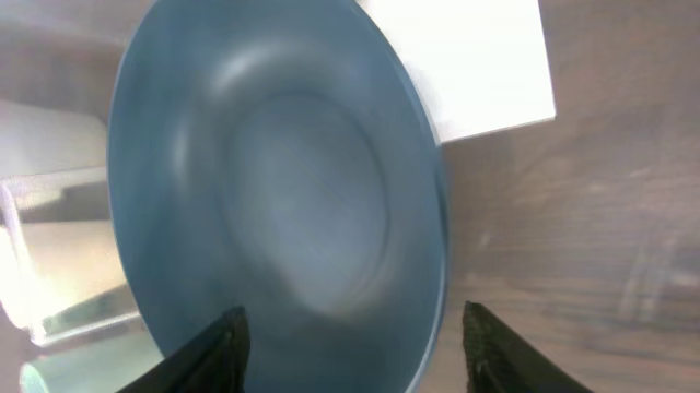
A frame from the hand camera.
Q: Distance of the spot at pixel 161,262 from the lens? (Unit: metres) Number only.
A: 0.220
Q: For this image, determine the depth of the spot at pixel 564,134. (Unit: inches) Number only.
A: 4.9
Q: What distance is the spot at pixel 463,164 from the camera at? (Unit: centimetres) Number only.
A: 14.6
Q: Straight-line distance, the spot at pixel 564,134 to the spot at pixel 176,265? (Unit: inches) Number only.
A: 8.6
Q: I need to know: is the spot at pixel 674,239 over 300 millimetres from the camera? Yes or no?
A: No.
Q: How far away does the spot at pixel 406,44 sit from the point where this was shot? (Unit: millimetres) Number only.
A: 151
